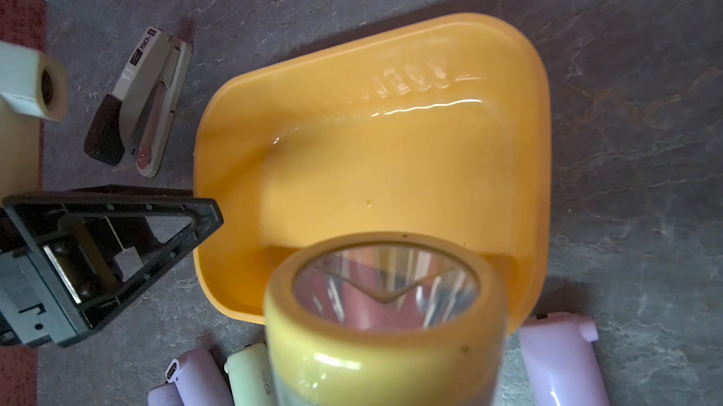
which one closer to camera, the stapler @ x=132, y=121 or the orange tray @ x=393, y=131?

orange tray

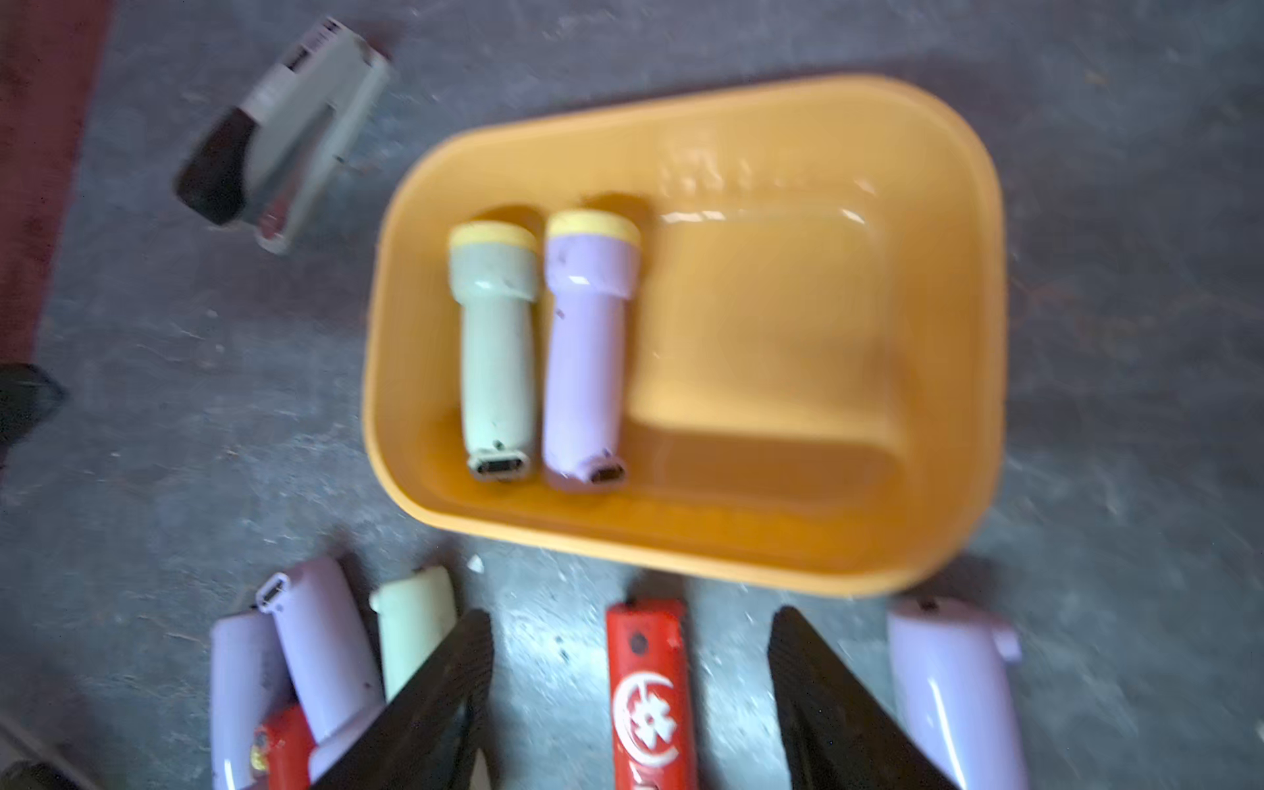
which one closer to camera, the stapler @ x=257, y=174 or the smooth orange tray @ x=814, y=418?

smooth orange tray

